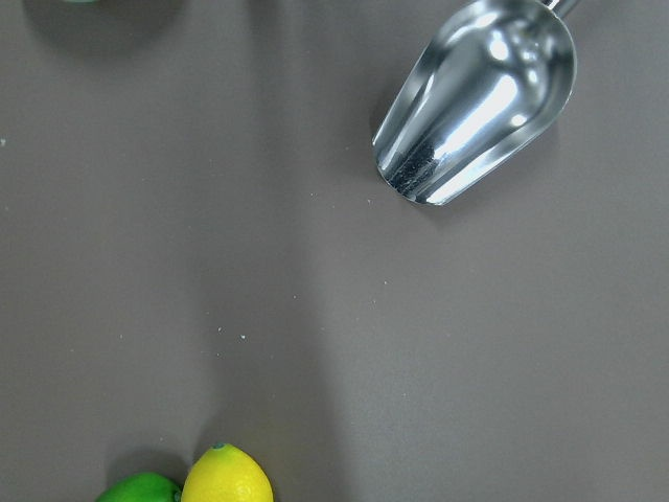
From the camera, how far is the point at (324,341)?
Close to 14.8 inches.
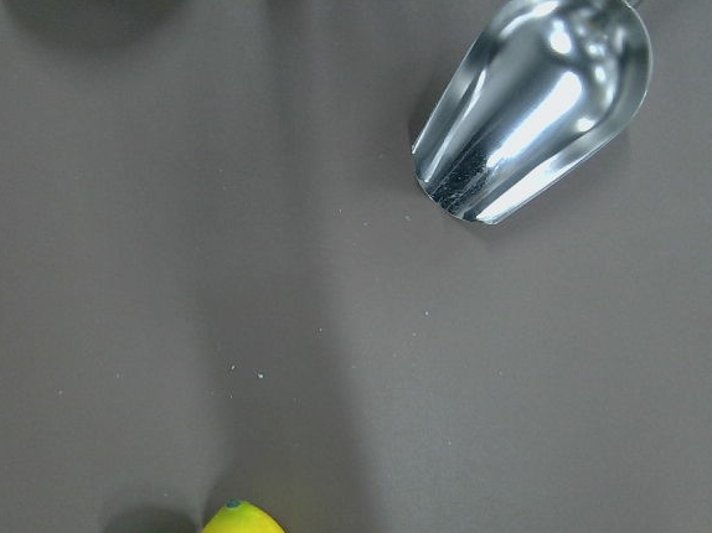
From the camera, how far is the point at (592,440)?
Close to 14.7 inches.
